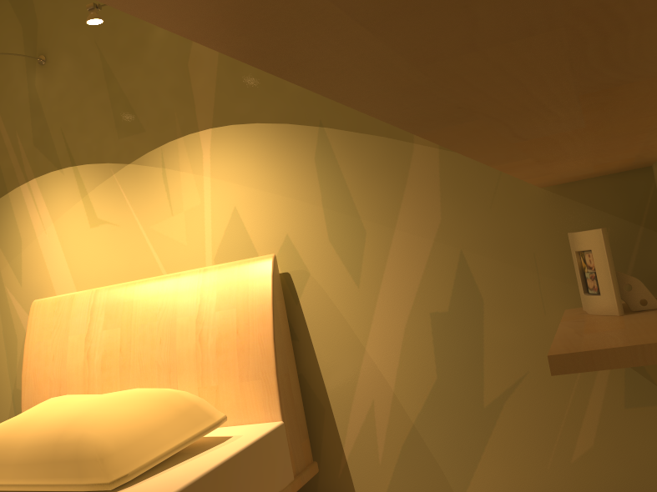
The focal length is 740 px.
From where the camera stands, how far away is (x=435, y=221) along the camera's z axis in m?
2.29

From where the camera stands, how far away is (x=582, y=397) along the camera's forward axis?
2165 mm

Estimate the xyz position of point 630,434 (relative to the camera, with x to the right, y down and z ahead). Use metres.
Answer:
(0.85, 0.53, 2.13)

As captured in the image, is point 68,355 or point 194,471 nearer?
point 194,471

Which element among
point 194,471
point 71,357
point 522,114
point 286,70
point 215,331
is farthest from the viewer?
point 71,357

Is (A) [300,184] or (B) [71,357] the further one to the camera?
(B) [71,357]

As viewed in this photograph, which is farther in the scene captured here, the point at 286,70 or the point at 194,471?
the point at 194,471

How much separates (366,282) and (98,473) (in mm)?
995

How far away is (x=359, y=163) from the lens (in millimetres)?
2366

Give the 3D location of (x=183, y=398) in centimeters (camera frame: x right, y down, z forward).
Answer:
(-41, 43, 211)

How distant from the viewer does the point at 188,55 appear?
8.41ft

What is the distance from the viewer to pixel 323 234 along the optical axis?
2418 millimetres

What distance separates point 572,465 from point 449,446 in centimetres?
36

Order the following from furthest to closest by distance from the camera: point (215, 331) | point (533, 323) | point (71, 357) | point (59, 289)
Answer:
point (59, 289)
point (71, 357)
point (215, 331)
point (533, 323)

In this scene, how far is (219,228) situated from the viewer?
2.55 meters

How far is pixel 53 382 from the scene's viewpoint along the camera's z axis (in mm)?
2601

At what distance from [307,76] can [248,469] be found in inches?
68.6

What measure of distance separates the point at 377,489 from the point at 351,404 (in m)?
0.28

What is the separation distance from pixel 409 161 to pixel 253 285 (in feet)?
2.10

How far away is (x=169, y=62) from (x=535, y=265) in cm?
142

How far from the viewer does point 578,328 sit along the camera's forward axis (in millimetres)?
1758

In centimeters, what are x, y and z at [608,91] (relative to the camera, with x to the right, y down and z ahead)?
(25, -14, 67)

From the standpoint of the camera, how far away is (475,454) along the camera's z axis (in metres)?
2.28
